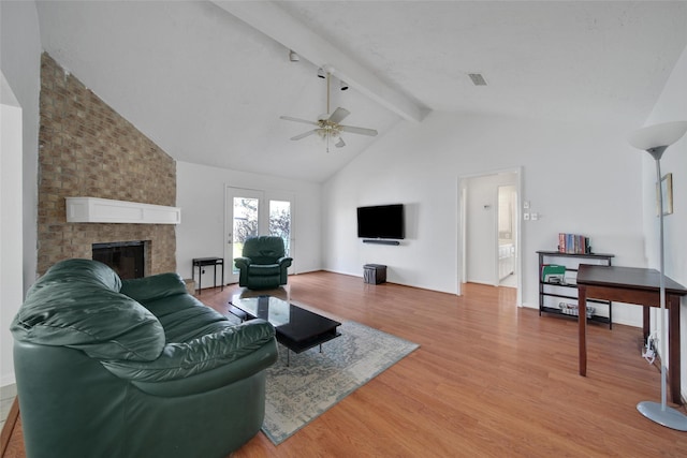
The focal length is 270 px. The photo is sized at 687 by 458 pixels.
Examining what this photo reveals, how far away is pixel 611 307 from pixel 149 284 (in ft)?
17.2

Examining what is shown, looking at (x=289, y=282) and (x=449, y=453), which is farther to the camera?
(x=289, y=282)

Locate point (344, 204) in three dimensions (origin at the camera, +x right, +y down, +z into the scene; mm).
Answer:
(13, -618, 6867)

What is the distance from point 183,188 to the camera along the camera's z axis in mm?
5020

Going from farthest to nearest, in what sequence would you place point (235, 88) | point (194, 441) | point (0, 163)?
point (235, 88) → point (0, 163) → point (194, 441)

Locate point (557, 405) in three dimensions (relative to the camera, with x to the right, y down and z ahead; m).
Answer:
(1.49, 1.24, 1.92)

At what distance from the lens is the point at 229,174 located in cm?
564

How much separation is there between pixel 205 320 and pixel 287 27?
2831mm

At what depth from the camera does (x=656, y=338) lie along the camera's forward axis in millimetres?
2623

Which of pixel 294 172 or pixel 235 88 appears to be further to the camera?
pixel 294 172

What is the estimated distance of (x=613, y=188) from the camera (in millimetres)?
3492

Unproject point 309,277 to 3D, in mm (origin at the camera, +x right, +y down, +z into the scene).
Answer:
(-800, 1143, 6496)

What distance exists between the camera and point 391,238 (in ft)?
19.0

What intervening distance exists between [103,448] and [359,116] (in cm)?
512

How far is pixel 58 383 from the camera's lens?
1073 mm

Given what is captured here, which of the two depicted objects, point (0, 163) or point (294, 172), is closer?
point (0, 163)

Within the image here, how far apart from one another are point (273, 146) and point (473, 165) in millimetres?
3670

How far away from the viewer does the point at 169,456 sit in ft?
4.17

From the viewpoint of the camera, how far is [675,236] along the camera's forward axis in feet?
7.04

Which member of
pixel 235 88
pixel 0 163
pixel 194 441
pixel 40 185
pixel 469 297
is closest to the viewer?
pixel 194 441

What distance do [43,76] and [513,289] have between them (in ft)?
23.9

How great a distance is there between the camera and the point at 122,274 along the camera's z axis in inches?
159

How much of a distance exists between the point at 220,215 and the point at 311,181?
2.52m
